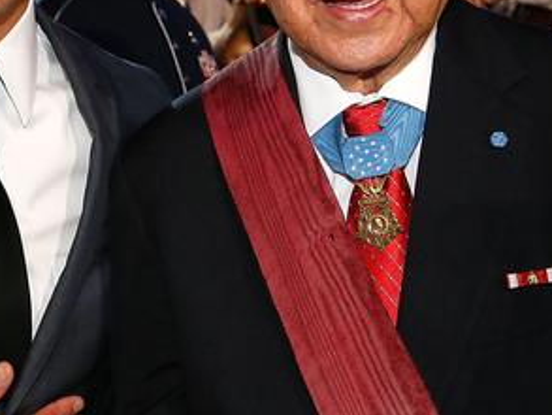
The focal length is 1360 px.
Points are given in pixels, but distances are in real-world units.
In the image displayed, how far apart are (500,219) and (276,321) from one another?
0.95ft

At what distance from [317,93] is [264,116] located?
77 millimetres

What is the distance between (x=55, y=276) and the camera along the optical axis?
1.78m

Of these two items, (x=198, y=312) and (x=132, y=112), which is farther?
(x=132, y=112)

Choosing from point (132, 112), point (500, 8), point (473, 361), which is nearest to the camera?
point (473, 361)

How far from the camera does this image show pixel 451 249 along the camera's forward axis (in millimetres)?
1573

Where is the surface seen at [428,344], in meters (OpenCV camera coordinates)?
(0.17, 0.15, 1.57)

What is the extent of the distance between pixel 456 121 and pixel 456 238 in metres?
0.14

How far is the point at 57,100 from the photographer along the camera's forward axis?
1910 mm

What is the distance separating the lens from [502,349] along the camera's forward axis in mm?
1562

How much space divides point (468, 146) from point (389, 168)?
0.32 ft

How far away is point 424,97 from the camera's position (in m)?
1.68

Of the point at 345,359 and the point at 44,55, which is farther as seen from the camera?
the point at 44,55

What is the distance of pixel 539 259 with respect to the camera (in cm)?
157

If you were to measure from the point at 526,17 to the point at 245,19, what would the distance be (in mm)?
1820

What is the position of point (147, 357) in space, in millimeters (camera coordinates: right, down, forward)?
(-157, 184, 1679)

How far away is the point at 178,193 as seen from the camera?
5.53ft

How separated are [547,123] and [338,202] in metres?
0.26

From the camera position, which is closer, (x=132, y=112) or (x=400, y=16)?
(x=400, y=16)

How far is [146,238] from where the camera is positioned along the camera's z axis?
1681 millimetres

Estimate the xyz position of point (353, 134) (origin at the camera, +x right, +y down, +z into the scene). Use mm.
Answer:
(94, -88, 1666)

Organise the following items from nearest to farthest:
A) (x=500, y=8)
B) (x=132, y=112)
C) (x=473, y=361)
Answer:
(x=473, y=361)
(x=132, y=112)
(x=500, y=8)

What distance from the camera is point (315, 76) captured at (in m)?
1.71
